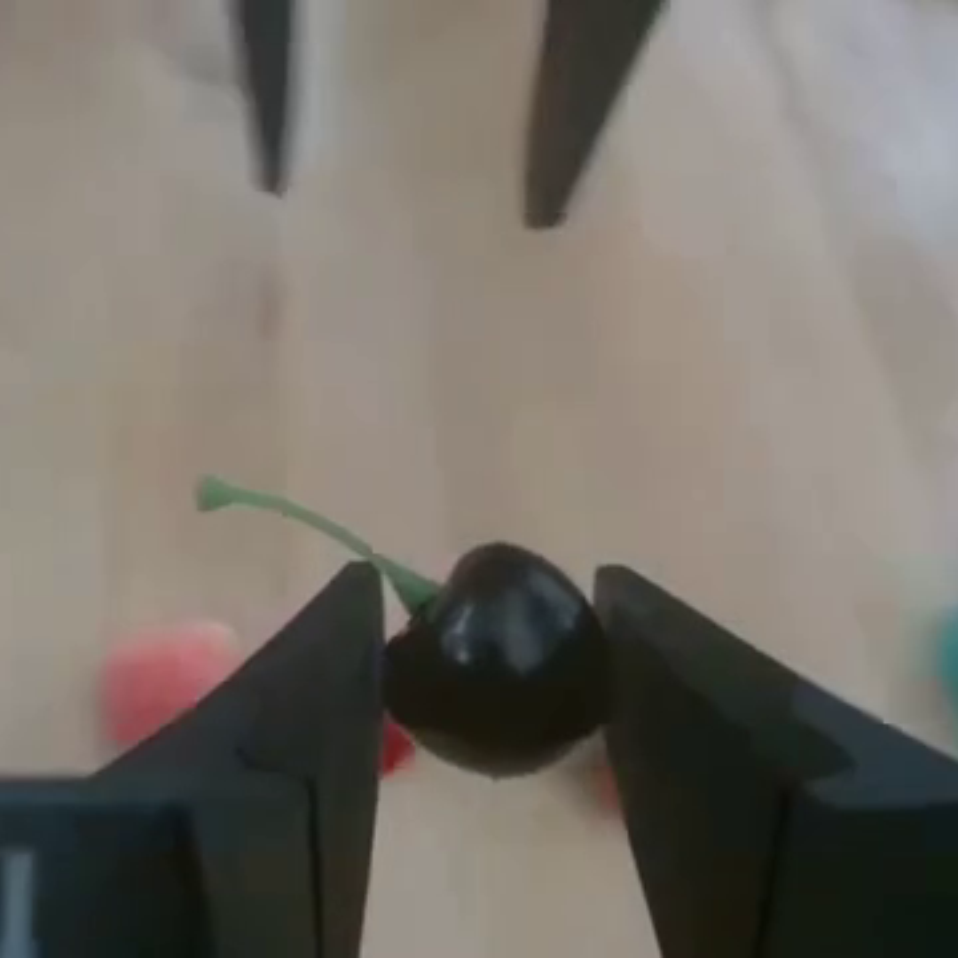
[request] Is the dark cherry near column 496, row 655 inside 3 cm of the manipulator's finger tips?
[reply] Yes
